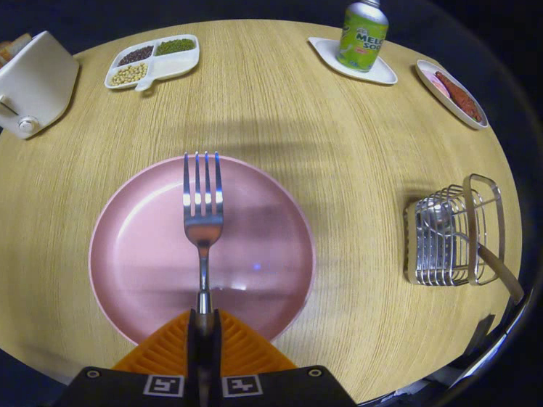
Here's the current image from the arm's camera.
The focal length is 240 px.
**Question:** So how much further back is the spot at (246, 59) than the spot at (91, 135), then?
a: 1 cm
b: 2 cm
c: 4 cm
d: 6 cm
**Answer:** d: 6 cm

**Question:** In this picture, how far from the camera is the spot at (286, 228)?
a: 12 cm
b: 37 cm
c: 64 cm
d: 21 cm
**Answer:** d: 21 cm

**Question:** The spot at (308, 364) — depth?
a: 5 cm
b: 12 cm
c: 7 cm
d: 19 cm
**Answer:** d: 19 cm

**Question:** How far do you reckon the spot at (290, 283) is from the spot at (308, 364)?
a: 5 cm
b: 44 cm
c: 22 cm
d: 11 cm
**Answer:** d: 11 cm

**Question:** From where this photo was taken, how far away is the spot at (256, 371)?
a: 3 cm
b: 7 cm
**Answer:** b: 7 cm

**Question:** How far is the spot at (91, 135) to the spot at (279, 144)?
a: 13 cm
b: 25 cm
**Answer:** b: 25 cm

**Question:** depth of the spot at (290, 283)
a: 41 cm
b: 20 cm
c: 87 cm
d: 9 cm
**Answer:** b: 20 cm

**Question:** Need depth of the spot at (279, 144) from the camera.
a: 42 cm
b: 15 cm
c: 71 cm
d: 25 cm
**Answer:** d: 25 cm

